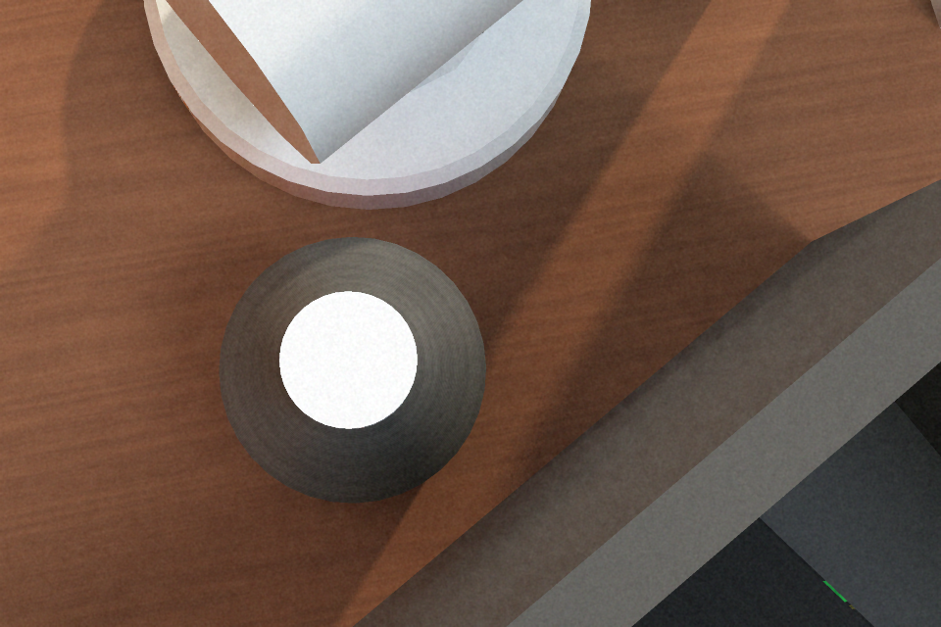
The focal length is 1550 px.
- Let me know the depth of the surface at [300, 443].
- about 36.3 centimeters
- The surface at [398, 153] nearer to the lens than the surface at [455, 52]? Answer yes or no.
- no
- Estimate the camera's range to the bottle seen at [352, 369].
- about 33.8 centimeters
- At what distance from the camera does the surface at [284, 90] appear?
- about 32.7 centimeters
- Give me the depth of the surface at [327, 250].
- about 37.8 centimeters
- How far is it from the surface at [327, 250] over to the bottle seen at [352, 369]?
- about 4.9 centimeters
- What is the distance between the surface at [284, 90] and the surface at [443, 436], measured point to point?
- about 9.5 centimeters
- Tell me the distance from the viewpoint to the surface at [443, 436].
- about 37.3 centimeters
